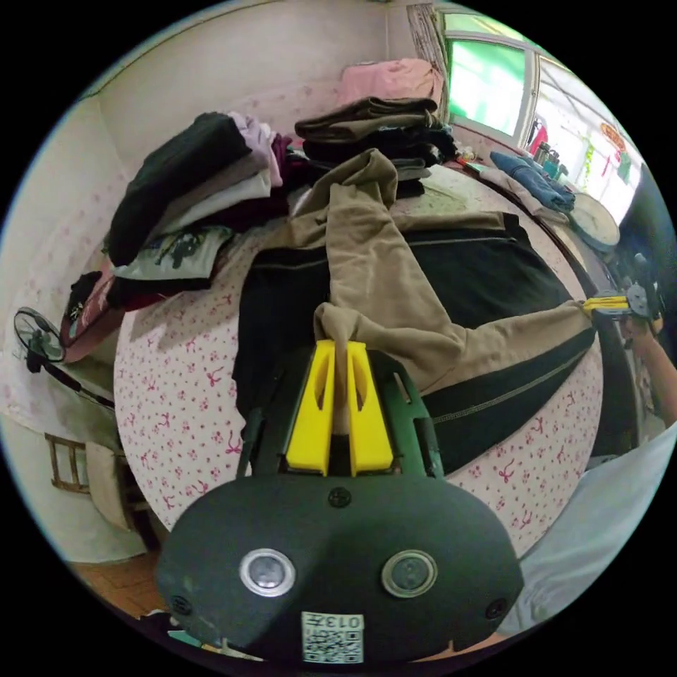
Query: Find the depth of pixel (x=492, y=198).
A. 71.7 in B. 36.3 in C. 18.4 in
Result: C
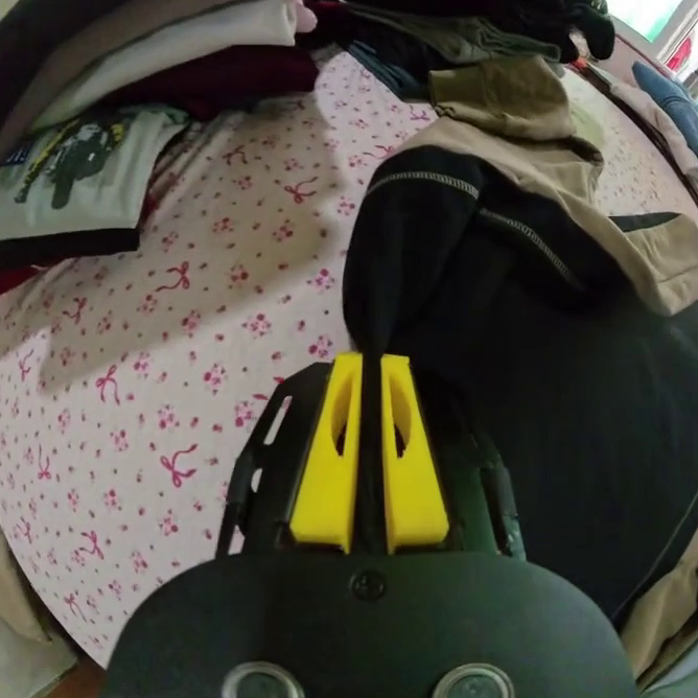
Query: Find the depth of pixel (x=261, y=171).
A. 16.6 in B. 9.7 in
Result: B
